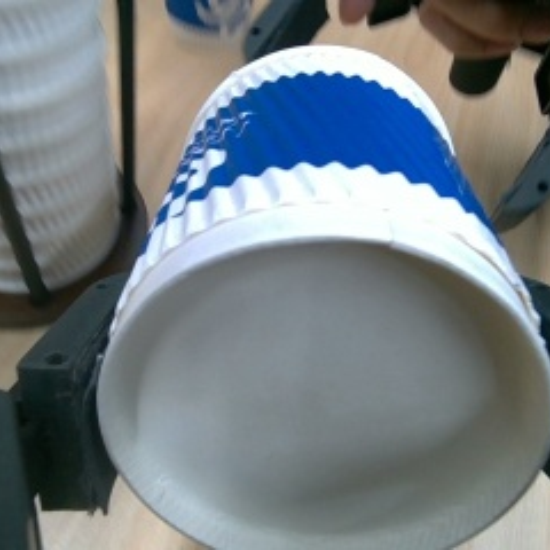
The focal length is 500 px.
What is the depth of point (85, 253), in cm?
21.4
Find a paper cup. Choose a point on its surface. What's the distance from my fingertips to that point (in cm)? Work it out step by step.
Where the fingertips would meet: at (304, 308), depth: about 11.4 cm
Paper cup: at (326, 402), depth: about 7.1 cm
Forward = object depth - fingertip depth = 7.1 - 11.4 = -4.3 cm
Right of the fingertips: about 0.0 cm
Down from the fingertips: about 1.1 cm
Distance = sqrt(forward^2 + right^2 + down^2) = sqrt((-4.3)^2 + 0.0^2 + 1.1^2) = 4.4 cm
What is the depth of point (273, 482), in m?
0.077
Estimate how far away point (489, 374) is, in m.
0.067
